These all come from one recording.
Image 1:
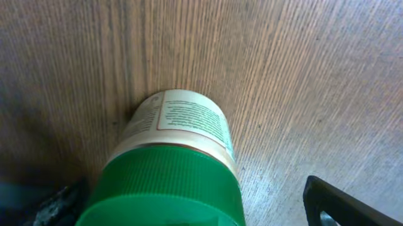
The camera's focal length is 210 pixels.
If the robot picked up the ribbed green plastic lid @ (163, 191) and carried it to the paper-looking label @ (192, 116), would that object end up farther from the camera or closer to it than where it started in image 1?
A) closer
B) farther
B
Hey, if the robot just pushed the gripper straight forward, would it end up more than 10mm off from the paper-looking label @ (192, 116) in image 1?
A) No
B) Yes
B
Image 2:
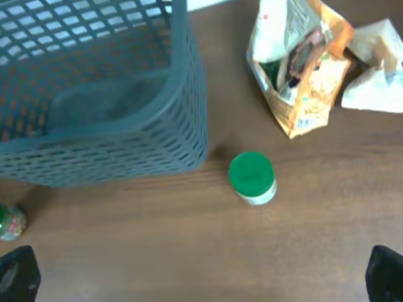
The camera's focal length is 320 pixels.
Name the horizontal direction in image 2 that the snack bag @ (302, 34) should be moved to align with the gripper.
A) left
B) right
A
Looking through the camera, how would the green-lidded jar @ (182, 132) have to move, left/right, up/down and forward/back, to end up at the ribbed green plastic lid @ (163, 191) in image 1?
4mm left, 17mm down and 24mm back
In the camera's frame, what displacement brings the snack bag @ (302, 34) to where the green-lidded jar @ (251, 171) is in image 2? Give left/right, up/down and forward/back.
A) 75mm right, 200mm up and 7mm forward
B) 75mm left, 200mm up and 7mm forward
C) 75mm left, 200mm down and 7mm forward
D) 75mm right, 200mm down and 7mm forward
C
